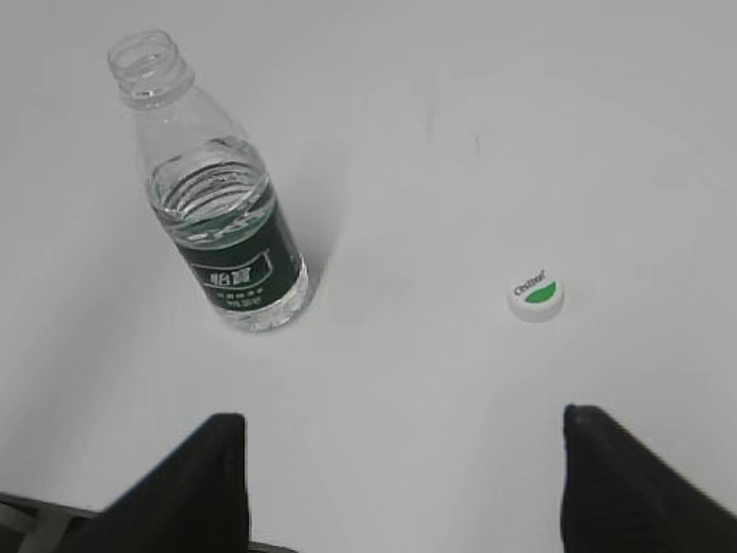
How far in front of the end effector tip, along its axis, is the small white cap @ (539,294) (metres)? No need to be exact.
About 0.26 m along the axis.
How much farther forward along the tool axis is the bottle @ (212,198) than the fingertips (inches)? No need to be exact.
The bottle @ (212,198): 9 in.
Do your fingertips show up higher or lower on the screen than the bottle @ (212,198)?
In the 2D image, the fingertips appear lower than the bottle @ (212,198).
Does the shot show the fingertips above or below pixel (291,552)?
In the shot, the fingertips are above pixel (291,552).
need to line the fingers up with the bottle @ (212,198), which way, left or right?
The bottle @ (212,198)? left.
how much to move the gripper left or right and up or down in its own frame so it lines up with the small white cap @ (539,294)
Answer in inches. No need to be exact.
Move 3 in to the right and 3 in down.
